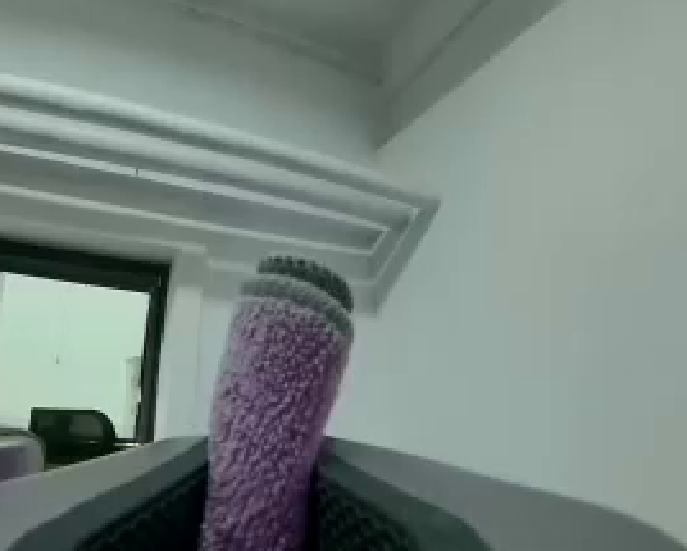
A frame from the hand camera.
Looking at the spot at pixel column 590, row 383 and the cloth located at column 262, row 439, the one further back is the spot at pixel column 590, row 383.
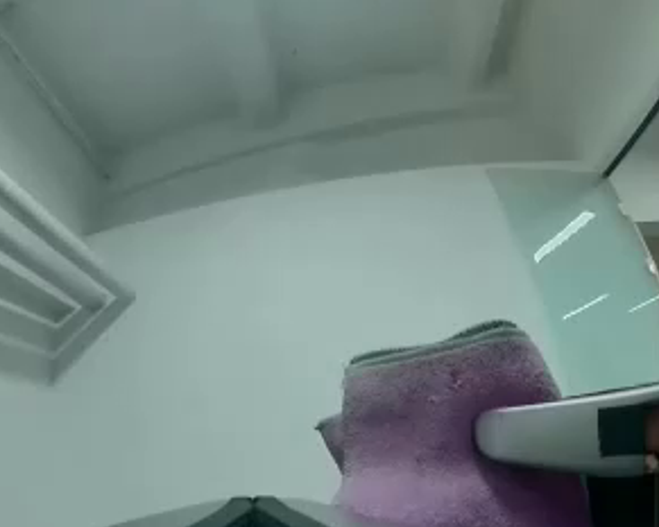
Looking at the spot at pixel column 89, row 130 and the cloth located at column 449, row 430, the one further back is the spot at pixel column 89, row 130.
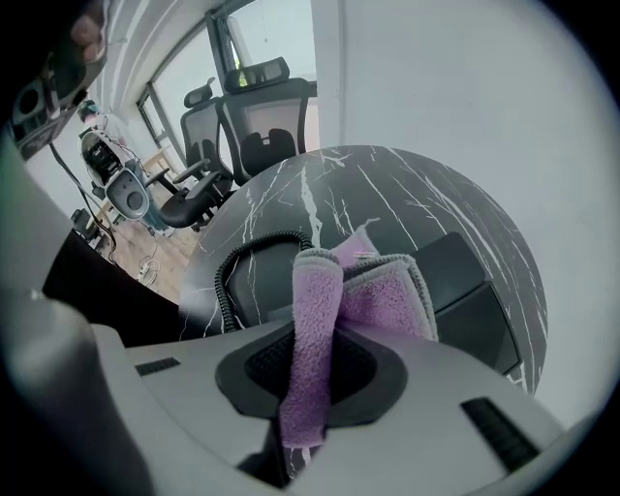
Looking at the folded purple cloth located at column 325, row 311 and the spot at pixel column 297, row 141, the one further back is the spot at pixel column 297, row 141.
